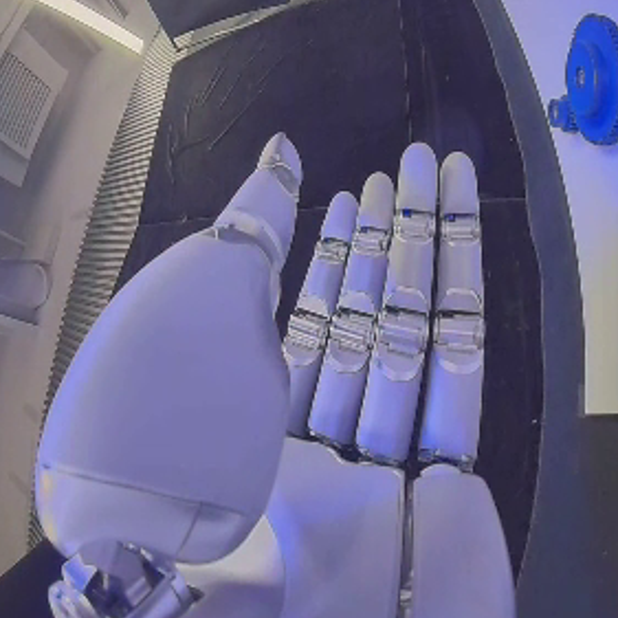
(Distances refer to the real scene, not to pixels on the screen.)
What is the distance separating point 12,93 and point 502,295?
102.32 inches

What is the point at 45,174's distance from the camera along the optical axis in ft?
4.632

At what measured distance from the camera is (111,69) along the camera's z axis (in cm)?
158.4

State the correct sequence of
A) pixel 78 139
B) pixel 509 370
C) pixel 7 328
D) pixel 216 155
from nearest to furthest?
pixel 509 370
pixel 216 155
pixel 7 328
pixel 78 139

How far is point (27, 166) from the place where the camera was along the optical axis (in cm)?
132.6

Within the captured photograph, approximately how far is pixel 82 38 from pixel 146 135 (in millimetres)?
1326

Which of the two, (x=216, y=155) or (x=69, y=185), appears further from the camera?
(x=69, y=185)

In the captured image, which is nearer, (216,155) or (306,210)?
(306,210)

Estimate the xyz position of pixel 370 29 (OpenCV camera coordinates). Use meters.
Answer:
(0.236, -0.713, 0.814)

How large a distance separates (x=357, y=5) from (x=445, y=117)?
1.704ft

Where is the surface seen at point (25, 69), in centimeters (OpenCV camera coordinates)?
(-183.6, -125.5, 112.0)

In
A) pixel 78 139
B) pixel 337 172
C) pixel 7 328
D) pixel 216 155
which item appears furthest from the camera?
pixel 78 139

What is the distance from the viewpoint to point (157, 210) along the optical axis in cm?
107.4

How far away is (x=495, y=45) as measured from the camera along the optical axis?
265 millimetres

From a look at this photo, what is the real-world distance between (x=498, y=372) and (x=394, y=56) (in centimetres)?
73.4

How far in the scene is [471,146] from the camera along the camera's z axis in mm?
656

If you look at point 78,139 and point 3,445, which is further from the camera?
point 78,139

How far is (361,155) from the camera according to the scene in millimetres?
762

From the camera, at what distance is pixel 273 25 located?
1003 millimetres

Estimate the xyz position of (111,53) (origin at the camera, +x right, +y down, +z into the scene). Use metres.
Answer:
(-1.454, -1.554, 1.599)

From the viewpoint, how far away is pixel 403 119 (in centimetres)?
72.8

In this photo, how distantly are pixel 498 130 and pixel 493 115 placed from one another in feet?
0.125

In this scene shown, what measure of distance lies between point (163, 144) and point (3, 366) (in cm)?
149.9
